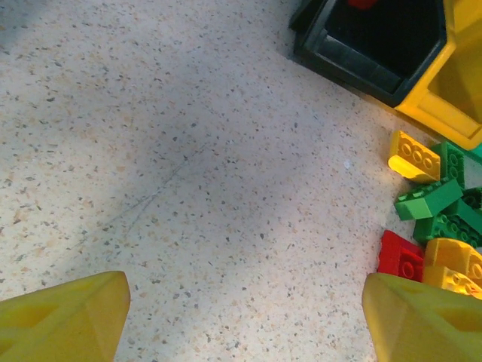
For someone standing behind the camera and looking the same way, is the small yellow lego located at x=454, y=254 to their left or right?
Right

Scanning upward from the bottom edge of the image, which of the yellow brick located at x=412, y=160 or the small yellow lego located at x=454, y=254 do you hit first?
The small yellow lego

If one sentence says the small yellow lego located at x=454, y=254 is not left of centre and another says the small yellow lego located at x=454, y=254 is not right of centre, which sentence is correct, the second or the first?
The first

